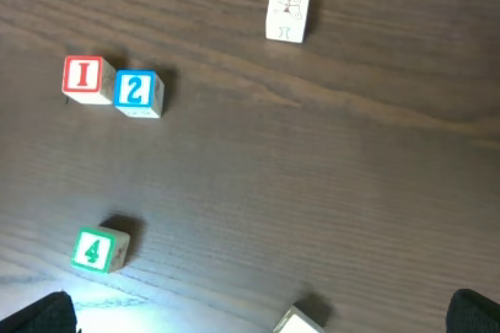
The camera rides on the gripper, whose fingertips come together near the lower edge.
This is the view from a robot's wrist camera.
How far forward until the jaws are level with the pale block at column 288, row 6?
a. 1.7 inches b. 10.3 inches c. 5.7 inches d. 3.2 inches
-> b
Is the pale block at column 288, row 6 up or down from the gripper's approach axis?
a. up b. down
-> a
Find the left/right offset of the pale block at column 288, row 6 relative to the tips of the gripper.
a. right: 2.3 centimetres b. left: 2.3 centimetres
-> a
